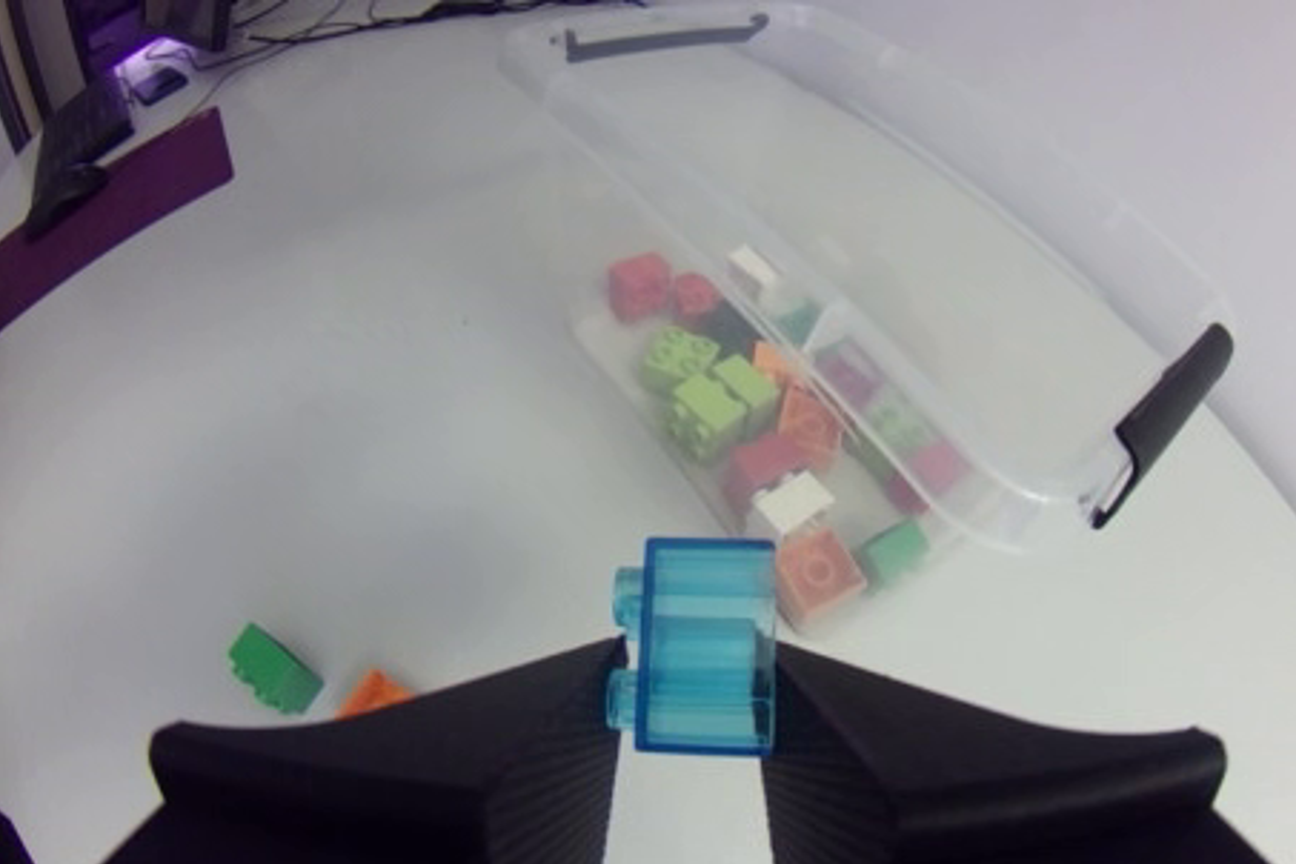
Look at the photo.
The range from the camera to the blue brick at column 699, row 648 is 93 millimeters.
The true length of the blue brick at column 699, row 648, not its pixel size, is 32 millimeters.
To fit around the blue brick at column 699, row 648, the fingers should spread 20 millimeters.
